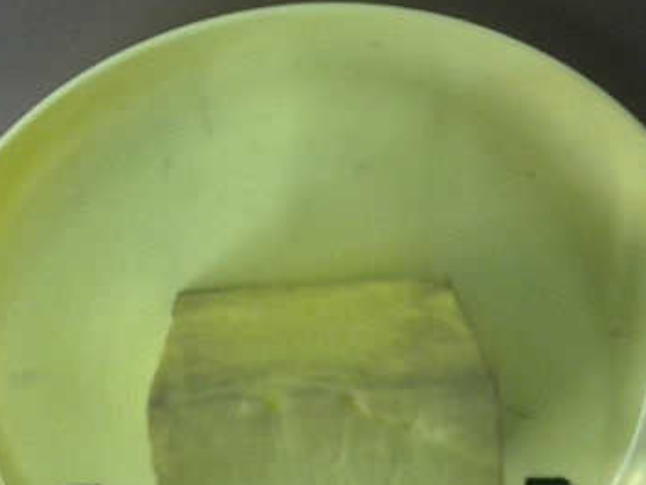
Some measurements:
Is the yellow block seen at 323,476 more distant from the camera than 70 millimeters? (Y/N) Y.
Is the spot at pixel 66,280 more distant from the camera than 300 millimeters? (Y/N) N.
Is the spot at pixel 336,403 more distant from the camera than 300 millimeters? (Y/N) N.
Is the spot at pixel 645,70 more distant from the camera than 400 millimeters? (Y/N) N.
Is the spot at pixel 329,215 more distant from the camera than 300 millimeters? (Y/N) N.
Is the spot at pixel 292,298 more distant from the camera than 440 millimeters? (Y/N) N.
